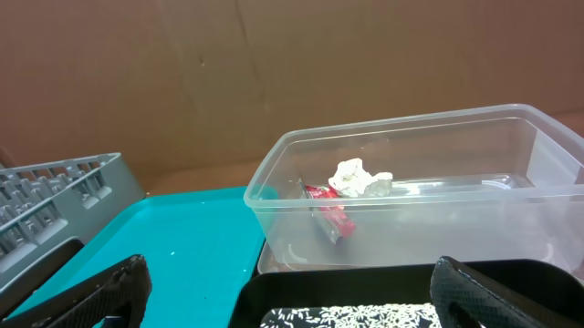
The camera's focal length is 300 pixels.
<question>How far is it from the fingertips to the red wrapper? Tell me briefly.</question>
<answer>My estimate: 191 mm.</answer>
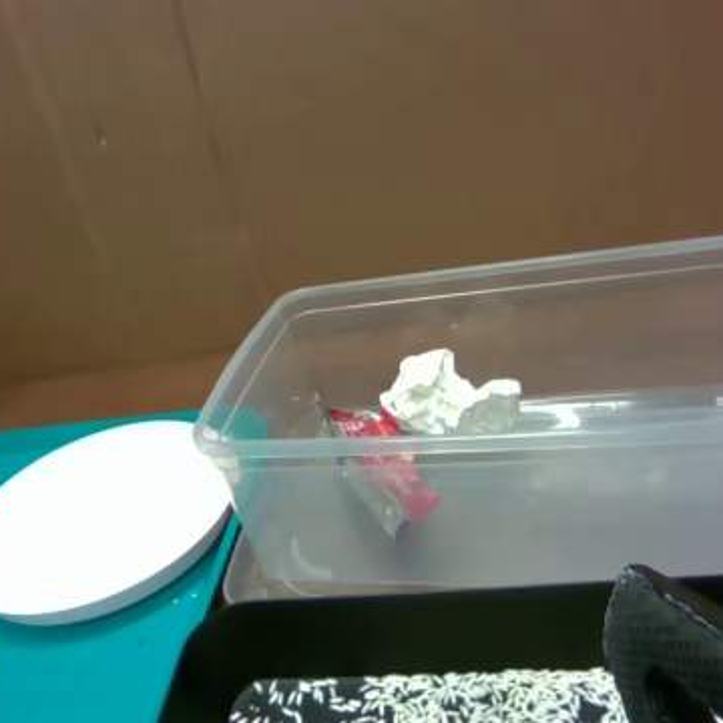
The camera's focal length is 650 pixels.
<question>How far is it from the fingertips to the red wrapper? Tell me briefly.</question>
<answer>My estimate: 190 mm.</answer>
